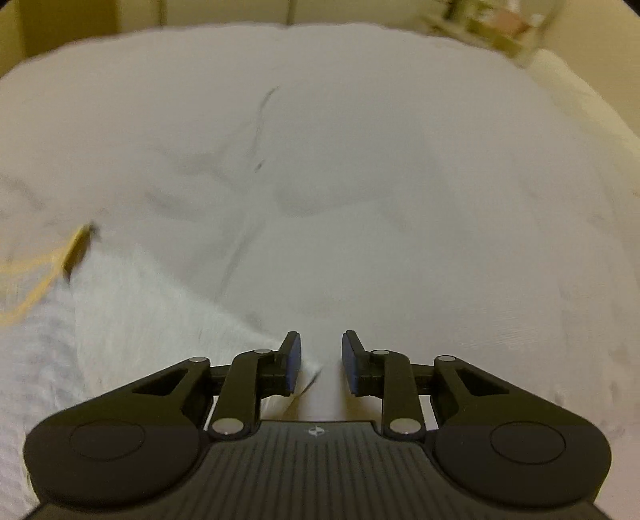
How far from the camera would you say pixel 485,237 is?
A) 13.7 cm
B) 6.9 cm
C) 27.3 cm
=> C
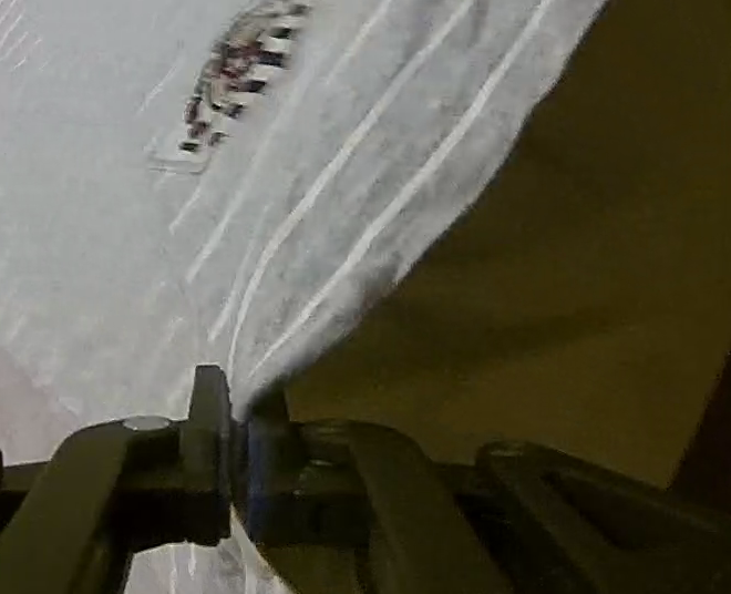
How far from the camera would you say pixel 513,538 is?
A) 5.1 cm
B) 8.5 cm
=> B
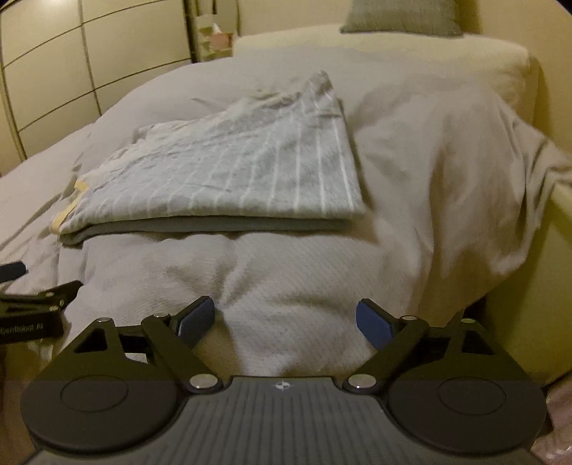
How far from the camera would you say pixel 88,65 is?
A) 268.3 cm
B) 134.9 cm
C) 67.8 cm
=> B
